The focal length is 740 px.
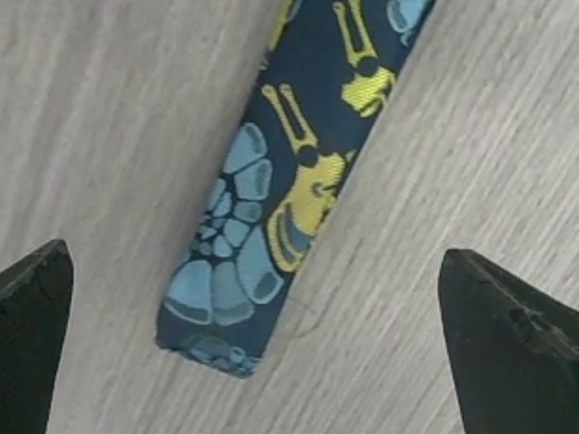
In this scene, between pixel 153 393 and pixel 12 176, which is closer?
pixel 12 176

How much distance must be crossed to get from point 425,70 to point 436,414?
0.12 m

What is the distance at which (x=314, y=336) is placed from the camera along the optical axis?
25.1cm

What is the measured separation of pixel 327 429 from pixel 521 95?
136mm

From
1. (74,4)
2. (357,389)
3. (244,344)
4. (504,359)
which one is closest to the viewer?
(504,359)

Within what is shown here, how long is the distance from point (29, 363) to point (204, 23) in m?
0.12

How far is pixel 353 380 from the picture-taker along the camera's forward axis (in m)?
0.26

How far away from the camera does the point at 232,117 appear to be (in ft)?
0.72

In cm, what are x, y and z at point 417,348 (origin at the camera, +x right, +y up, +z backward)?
(4.2, -4.3, -24.9)

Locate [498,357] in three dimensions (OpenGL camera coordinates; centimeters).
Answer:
(3.2, -2.2, -11.6)

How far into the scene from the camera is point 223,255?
0.22m

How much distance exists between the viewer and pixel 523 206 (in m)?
0.22

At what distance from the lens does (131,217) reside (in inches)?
9.37

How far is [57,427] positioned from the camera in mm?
283

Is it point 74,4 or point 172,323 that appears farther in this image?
point 172,323

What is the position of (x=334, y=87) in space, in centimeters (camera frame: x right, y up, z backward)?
(1.2, 3.4, -19.4)

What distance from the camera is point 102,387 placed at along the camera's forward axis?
10.70 inches

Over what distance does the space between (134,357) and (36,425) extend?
0.14 metres

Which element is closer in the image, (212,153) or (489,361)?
(489,361)

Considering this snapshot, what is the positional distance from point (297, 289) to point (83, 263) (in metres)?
0.07

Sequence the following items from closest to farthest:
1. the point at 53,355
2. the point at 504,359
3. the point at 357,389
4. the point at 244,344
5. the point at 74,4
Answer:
the point at 504,359, the point at 53,355, the point at 74,4, the point at 244,344, the point at 357,389

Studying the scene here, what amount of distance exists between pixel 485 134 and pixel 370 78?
1.68 inches

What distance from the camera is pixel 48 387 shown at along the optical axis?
132 mm
